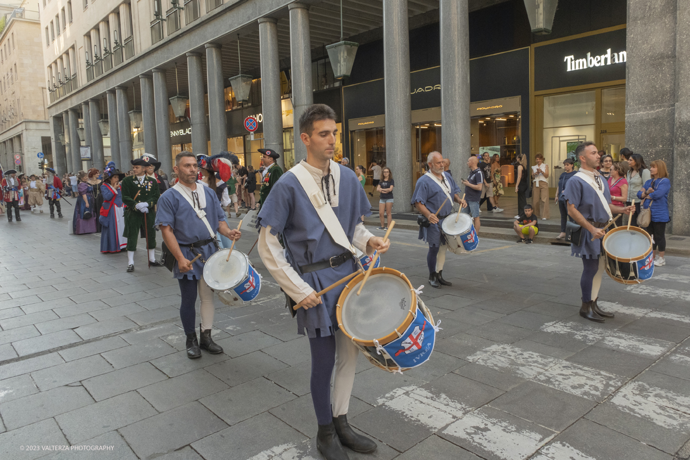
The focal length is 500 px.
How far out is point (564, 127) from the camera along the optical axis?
614 inches

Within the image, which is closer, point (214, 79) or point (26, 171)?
point (214, 79)

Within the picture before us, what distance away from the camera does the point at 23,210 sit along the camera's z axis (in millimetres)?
26016

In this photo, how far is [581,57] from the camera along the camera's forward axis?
14680mm

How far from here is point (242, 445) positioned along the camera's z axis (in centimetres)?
301

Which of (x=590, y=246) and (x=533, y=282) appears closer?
(x=590, y=246)

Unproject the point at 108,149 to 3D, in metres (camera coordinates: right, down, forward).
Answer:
(-24.72, -8.46, 52.78)

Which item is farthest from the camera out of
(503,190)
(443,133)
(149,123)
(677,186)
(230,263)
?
(149,123)

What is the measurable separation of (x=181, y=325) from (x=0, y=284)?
4.54 m

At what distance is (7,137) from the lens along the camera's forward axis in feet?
220

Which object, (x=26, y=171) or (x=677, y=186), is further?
(x=26, y=171)

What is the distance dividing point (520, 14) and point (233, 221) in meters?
11.3

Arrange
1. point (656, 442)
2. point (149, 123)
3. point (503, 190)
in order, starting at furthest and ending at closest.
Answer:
point (149, 123) → point (503, 190) → point (656, 442)

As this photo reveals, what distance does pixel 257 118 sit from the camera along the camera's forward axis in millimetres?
26656

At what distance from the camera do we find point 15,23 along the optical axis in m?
57.0

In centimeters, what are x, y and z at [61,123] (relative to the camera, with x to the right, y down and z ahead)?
(-2569, -966, 4562)

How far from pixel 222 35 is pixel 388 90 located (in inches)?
355

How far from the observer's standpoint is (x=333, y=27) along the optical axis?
20500 millimetres

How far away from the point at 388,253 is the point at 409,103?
6.34 m

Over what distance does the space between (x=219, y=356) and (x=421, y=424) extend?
2.10m

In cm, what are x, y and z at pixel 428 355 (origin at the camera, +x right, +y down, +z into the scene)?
(44, 66, 263)

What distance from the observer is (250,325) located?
5414mm

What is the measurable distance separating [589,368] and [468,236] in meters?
2.74
